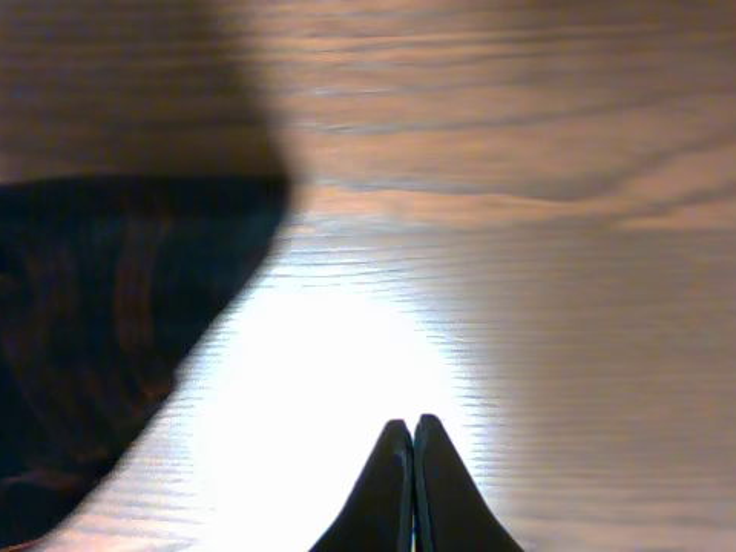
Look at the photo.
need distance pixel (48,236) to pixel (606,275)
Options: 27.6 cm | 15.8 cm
27.6 cm
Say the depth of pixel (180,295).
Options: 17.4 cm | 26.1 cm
26.1 cm
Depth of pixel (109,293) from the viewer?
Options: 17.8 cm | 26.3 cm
26.3 cm
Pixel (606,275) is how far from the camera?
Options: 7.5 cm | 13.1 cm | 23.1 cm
23.1 cm
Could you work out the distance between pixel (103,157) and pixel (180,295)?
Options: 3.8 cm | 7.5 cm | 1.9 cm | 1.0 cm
7.5 cm
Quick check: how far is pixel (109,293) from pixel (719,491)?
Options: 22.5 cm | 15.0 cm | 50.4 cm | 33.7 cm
33.7 cm
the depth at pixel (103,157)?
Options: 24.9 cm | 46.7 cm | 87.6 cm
24.9 cm
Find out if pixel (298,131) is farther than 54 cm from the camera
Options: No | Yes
No
